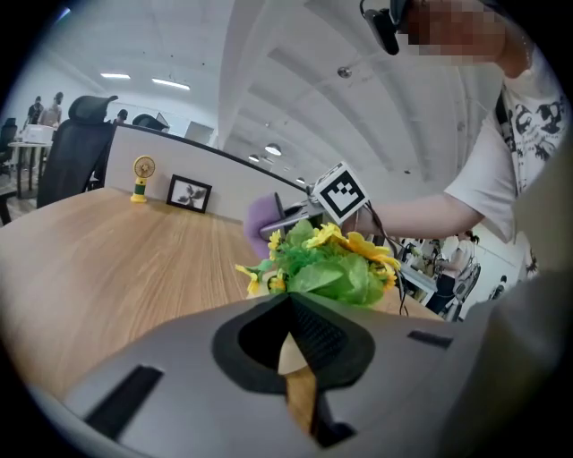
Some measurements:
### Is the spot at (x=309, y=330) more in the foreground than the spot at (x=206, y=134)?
Yes

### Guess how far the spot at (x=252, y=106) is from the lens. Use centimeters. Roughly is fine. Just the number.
339

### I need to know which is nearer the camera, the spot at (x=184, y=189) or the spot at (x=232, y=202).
spot at (x=184, y=189)

